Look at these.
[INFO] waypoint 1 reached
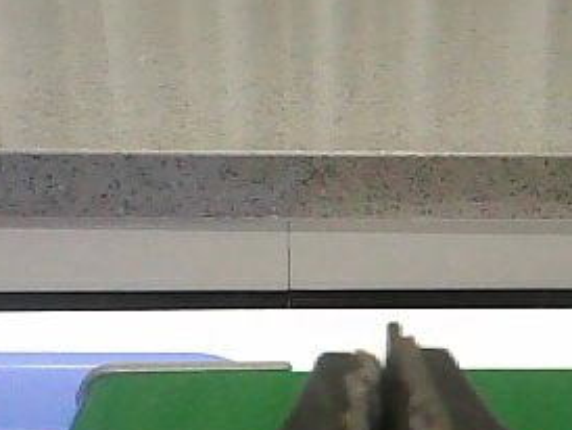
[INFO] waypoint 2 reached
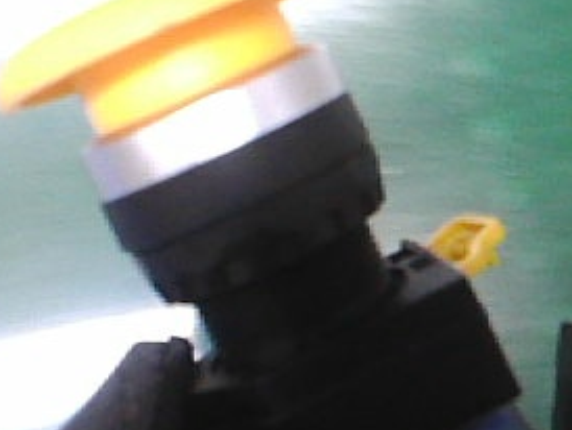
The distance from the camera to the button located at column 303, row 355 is 0.110 metres.
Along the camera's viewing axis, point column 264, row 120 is 0.107 metres out.
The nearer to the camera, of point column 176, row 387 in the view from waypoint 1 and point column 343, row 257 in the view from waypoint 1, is point column 176, row 387 in the view from waypoint 1.
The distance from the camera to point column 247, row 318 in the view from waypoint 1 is 0.586 metres.
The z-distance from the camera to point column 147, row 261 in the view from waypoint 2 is 0.113 metres.
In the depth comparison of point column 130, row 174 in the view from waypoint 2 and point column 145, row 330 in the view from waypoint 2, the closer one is point column 130, row 174 in the view from waypoint 2.
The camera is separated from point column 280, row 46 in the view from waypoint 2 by 0.112 metres.
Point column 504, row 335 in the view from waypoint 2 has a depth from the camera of 0.222 metres.
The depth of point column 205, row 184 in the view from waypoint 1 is 0.567 metres.
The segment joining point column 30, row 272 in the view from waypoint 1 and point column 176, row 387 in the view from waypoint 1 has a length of 0.241 metres.
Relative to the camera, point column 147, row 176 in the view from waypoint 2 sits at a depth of 0.109 metres.
